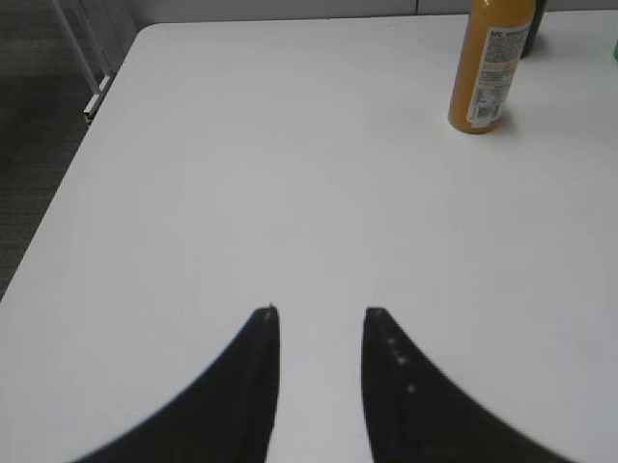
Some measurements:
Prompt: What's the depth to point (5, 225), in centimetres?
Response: approx. 140.9 centimetres

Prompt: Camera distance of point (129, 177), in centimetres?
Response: approx. 51.6 centimetres

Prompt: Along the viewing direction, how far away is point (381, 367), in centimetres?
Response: approx. 9.4 centimetres

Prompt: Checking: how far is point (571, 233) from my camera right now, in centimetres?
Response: approx. 41.6 centimetres

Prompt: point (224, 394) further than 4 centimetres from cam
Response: yep

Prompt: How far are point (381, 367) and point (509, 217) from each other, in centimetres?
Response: approx. 38.0 centimetres

